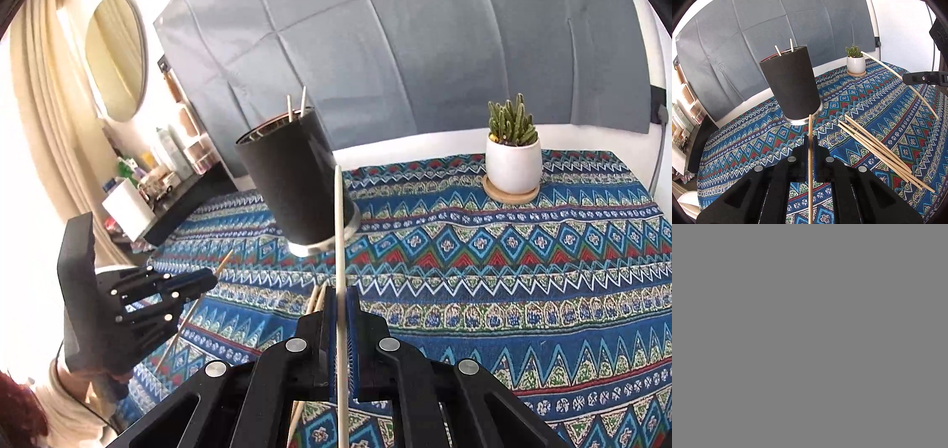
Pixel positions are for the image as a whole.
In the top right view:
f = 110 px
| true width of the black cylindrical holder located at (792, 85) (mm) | 95 |
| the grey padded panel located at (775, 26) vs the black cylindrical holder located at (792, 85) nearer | black cylindrical holder |
